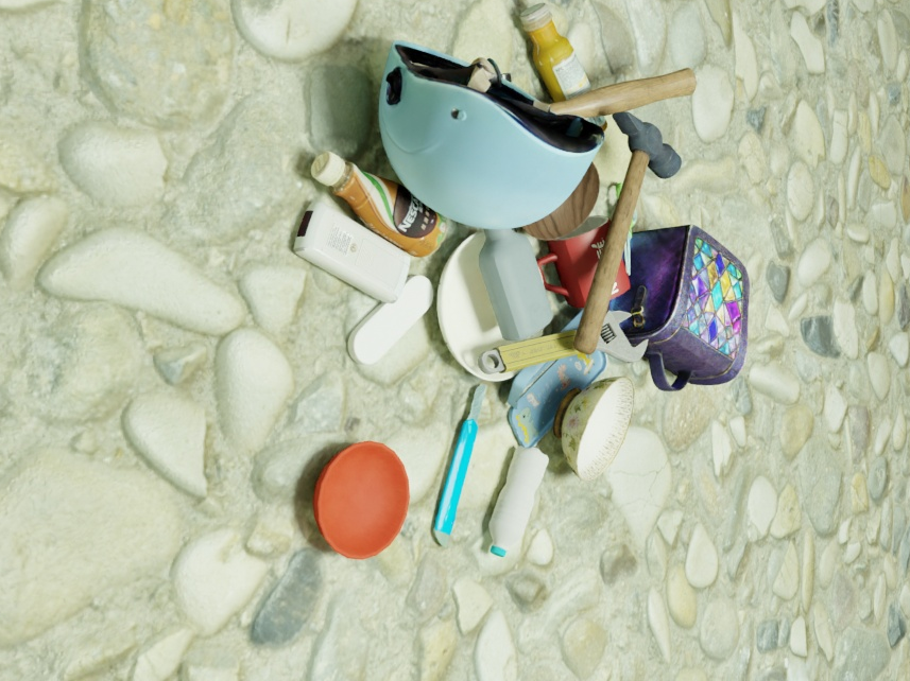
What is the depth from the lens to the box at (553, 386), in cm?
127.2
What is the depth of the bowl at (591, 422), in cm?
127.0
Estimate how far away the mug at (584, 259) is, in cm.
127.7
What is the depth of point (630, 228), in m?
1.338
